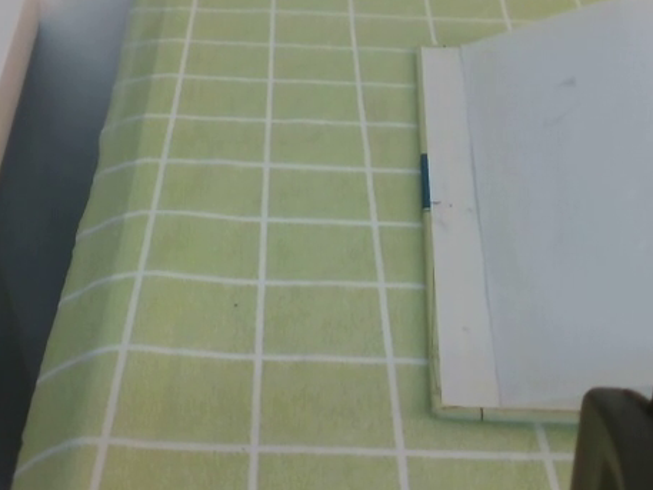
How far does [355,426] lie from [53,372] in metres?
0.116

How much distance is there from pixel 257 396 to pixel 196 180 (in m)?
0.130

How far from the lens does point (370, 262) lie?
37.9 centimetres

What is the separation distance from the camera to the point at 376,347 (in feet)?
1.110

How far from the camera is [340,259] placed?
379 millimetres

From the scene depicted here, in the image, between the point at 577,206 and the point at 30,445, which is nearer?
the point at 30,445

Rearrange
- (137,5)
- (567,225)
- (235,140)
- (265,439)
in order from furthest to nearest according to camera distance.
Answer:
(137,5), (235,140), (567,225), (265,439)

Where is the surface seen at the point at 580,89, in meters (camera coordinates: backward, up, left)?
(-0.424, 0.076, -0.124)

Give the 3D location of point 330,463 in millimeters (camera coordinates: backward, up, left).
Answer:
(-292, -74, -1)

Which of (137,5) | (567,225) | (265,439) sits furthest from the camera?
(137,5)

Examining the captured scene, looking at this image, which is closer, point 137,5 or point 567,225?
point 567,225

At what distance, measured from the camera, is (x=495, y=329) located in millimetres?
344

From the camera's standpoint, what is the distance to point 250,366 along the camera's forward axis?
12.84 inches

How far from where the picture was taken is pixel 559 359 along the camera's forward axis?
32.5cm

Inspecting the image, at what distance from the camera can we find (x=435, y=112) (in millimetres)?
450

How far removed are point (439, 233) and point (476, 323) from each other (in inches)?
2.10

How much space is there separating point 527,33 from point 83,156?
352mm

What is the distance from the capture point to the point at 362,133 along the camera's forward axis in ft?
1.437

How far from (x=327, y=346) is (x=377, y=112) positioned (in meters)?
0.162

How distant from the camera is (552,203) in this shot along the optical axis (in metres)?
0.374

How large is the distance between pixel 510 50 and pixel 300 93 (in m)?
0.118

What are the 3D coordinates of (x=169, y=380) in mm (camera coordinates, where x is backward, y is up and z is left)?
(-317, -50, 58)

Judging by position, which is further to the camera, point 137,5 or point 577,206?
point 137,5
